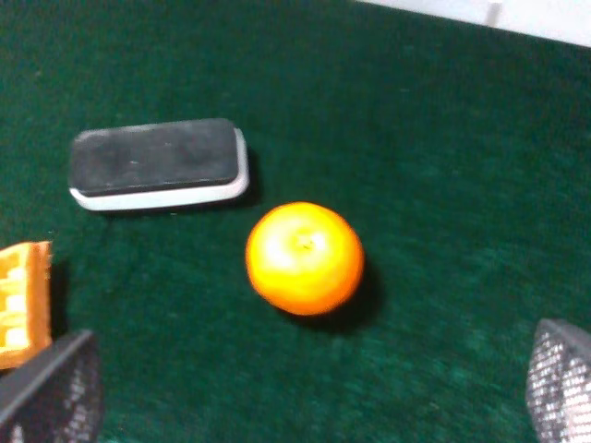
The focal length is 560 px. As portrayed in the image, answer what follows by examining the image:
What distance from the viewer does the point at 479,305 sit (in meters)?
0.394

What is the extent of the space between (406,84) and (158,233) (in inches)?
9.55

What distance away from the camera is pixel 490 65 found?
490mm

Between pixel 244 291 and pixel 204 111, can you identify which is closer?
pixel 244 291

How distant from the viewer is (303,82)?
1.602 ft

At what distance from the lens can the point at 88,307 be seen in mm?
402

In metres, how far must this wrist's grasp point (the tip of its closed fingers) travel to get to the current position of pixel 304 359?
0.268

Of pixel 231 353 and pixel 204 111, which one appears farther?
pixel 204 111

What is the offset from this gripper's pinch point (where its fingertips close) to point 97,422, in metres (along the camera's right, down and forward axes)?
(-0.046, 0.014, 0.003)

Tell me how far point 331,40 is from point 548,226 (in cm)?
24.4

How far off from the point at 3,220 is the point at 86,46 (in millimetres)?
178

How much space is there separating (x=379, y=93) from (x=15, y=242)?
31.2cm

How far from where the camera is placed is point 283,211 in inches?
14.85

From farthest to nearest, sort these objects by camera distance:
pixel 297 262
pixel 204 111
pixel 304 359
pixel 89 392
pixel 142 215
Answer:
pixel 204 111 > pixel 142 215 > pixel 304 359 > pixel 297 262 > pixel 89 392

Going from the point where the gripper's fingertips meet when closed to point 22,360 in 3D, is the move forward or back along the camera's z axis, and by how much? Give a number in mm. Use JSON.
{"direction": "back", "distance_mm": 19}

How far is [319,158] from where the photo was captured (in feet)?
1.485

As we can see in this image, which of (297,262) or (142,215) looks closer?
(297,262)

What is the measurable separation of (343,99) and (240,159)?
114 mm

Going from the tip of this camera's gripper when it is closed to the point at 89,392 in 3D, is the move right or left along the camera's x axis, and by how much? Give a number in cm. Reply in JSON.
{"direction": "left", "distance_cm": 4.7}

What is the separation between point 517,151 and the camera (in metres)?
0.450

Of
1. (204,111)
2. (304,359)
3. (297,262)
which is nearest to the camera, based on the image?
(297,262)

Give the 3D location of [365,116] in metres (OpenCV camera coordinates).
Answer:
(0.056, -0.088, 0.470)

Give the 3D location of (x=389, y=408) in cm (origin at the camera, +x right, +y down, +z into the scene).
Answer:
(5.9, 12.0, 36.5)

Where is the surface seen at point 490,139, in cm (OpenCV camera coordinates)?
(15.6, -6.7, 45.6)

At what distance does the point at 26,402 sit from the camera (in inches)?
3.76

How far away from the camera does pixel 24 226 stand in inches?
17.02

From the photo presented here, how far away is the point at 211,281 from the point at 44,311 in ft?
0.368
